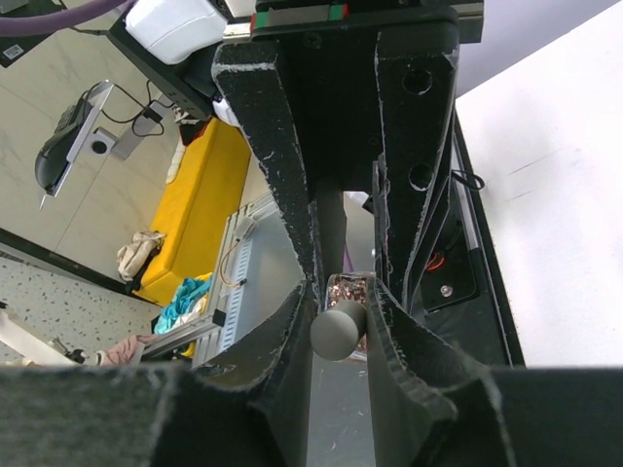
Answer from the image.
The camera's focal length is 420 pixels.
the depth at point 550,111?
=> Looks like 20.5 inches.
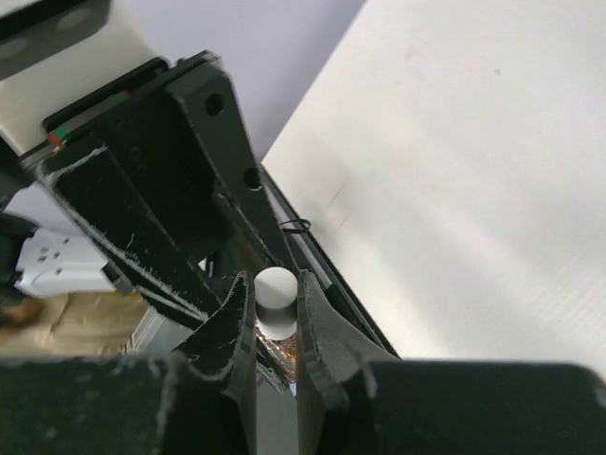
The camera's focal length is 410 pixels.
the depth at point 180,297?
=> Looks like 5.9 inches.
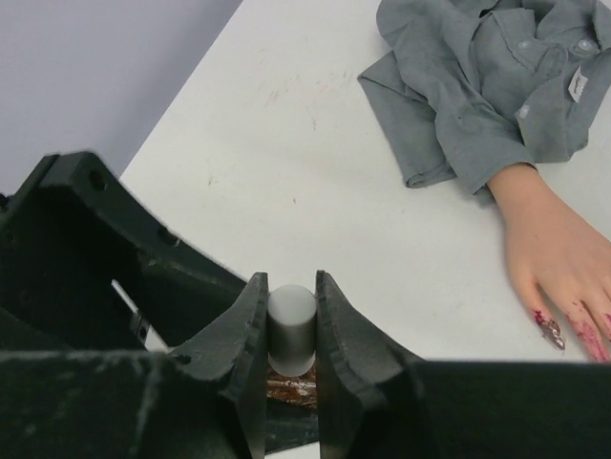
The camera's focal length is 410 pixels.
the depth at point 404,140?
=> Looks like 19.7 inches.
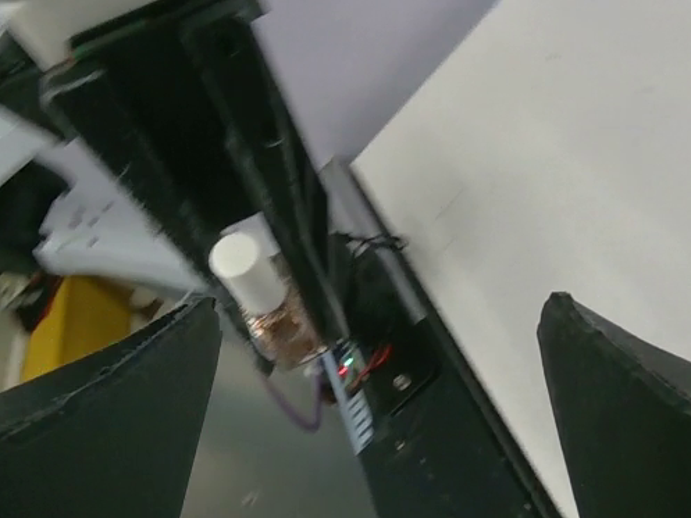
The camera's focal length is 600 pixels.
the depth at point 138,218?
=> Looks like 20.8 inches.
